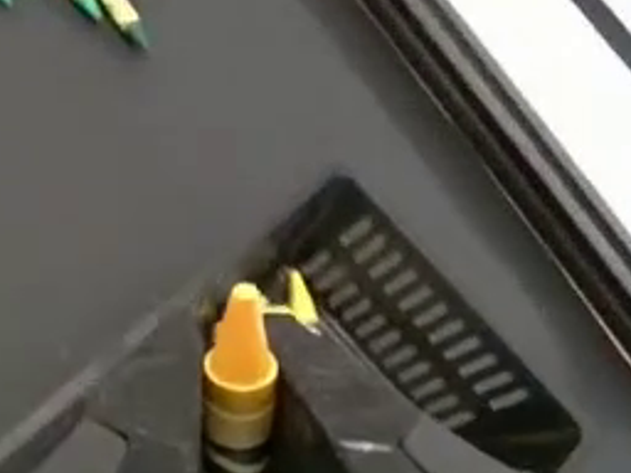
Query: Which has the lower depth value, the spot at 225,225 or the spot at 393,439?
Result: The spot at 393,439.
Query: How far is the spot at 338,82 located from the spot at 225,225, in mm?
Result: 82 mm.
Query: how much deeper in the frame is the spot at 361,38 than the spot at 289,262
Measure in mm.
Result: 66 mm.
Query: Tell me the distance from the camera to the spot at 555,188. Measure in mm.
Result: 333 mm.
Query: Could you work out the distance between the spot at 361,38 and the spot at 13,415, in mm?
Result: 206 mm.
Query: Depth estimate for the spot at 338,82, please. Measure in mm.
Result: 328 mm.
